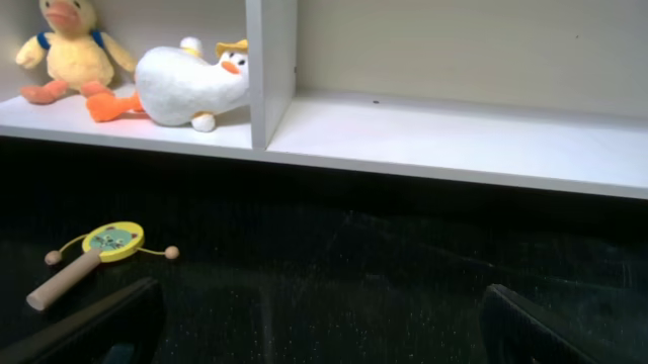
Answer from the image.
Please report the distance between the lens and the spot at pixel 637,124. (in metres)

0.435 meters.

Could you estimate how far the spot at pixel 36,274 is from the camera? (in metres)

0.286 meters.

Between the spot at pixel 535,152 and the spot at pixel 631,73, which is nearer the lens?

The spot at pixel 535,152.

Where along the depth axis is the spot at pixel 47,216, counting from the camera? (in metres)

0.350 meters.

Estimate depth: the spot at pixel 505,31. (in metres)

0.409 meters.

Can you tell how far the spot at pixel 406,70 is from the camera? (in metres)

0.445 meters.

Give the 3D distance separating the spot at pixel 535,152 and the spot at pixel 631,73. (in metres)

0.216 meters.

